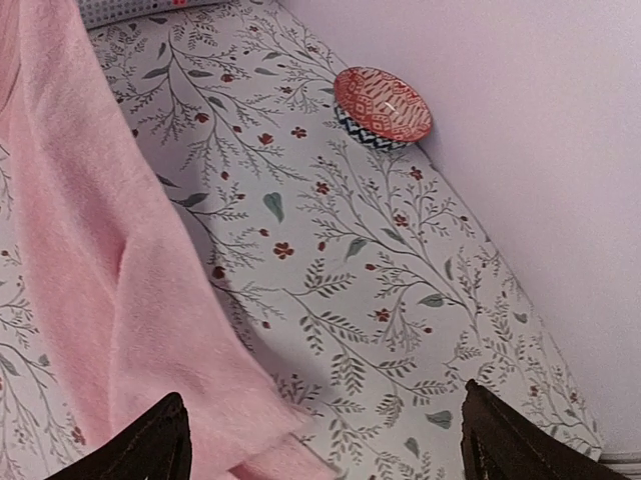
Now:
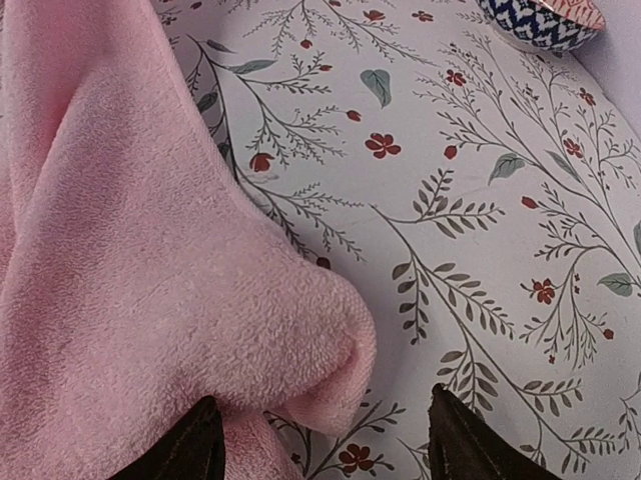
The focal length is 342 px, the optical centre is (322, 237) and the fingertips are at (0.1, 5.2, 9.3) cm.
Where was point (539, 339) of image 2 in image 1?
[383, 340]
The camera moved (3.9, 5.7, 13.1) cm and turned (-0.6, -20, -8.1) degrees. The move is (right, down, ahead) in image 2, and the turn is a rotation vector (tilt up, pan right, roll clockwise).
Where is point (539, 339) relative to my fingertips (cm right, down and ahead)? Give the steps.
Match in image 1: (383, 340)
Lens distortion: too large to triangulate
Depth: about 13.0 cm
Right of the camera: about 10.0 cm
Down from the camera: about 4.7 cm
From the fingertips = (right, down, depth) - fingertips = (10.0, 4.7, 13.0) - (0.1, 5.2, 9.3) = (9.9, -0.5, 3.7) cm
Between the fingers? no
